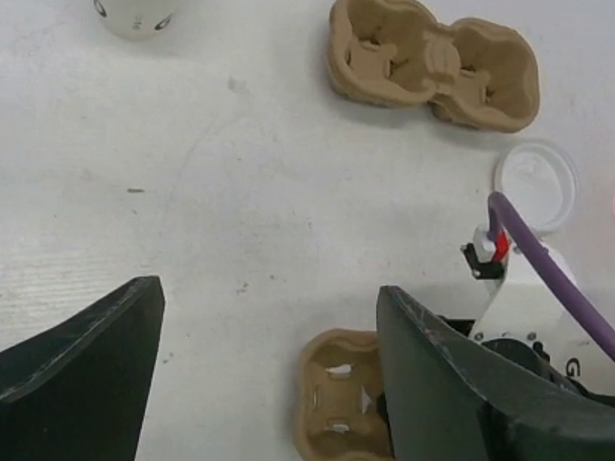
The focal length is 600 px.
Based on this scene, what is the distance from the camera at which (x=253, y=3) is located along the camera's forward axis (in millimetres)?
535

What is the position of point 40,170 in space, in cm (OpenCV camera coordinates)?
(-19.9, -4.5, 43.4)

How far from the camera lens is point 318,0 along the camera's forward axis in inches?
22.18

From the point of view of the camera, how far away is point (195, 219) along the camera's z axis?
472 millimetres

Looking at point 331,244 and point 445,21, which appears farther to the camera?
point 445,21

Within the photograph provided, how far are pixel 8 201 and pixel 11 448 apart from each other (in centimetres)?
39.7

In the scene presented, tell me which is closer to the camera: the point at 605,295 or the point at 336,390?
the point at 336,390

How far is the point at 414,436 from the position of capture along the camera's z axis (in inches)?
4.15

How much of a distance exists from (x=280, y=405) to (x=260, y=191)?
174 mm

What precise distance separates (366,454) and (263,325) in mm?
124

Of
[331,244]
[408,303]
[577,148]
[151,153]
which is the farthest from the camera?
[577,148]

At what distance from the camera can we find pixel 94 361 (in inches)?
3.93

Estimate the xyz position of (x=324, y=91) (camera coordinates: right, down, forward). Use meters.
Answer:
(0.015, -0.127, 0.544)

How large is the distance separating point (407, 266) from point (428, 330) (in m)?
0.431

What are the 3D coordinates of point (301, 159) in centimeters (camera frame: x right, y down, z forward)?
(-0.6, -6.2, 51.9)

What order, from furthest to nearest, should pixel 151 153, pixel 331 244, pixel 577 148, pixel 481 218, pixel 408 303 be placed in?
pixel 577 148, pixel 481 218, pixel 331 244, pixel 151 153, pixel 408 303

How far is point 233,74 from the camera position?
0.512 metres

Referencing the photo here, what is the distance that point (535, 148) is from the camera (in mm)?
608

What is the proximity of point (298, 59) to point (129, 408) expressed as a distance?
1.517ft

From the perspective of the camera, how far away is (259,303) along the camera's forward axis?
47.6 cm

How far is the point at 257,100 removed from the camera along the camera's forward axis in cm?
51.6

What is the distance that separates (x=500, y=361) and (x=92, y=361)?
2.63 inches
